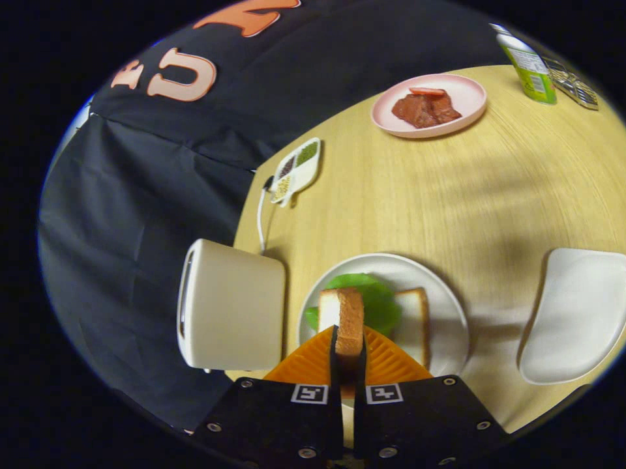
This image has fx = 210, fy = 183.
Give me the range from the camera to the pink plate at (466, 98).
Roughly 20.0cm

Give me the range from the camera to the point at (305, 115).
Roughly 63.8cm

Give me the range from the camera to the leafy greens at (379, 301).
Roughly 17.7cm

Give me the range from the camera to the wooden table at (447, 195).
Roughly 19.9cm

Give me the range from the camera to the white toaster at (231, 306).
Roughly 26.6cm

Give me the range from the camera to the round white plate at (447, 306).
Roughly 14.5cm

